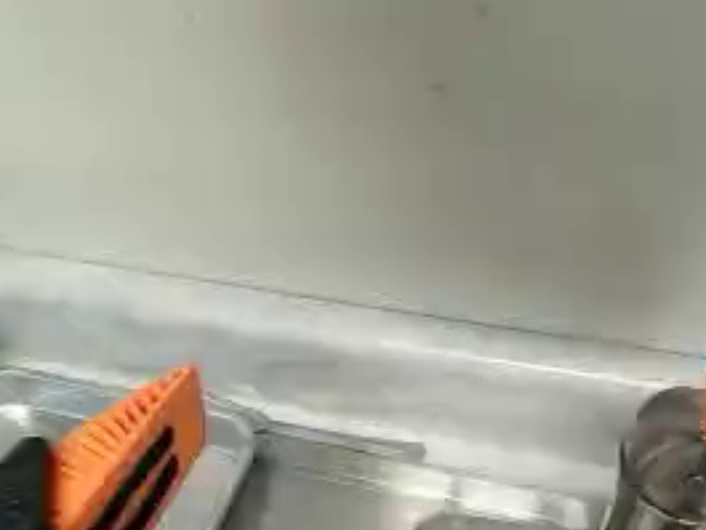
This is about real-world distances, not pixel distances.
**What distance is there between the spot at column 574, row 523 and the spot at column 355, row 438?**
roughly 6.2 inches

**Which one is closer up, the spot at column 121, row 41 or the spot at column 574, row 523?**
The spot at column 121, row 41 is closer to the camera.

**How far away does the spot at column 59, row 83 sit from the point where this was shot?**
Looks like 14.2 inches.

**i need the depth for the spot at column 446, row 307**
It's 15.5 inches away.

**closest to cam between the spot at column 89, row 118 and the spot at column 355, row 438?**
The nearer one is the spot at column 89, row 118.

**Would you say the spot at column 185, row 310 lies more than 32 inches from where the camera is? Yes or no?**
No.

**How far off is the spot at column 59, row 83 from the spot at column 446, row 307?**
I get 9.7 inches.

